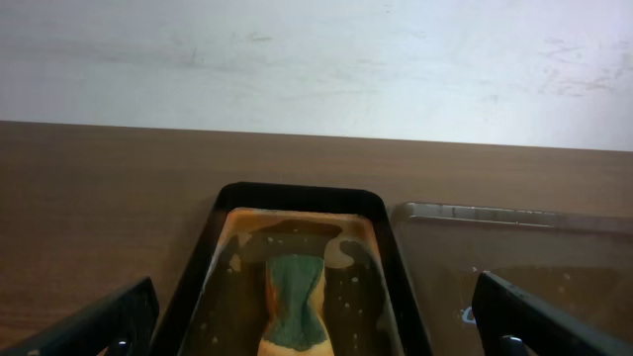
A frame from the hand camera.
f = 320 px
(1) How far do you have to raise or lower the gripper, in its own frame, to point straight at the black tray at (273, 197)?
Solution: down 12.1 centimetres
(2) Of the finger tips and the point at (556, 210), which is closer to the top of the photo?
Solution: the point at (556, 210)
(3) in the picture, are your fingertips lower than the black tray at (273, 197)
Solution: yes
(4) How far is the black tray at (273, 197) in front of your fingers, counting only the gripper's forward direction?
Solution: about 27.1 centimetres
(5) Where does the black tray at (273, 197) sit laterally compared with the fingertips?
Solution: left 5.3 centimetres
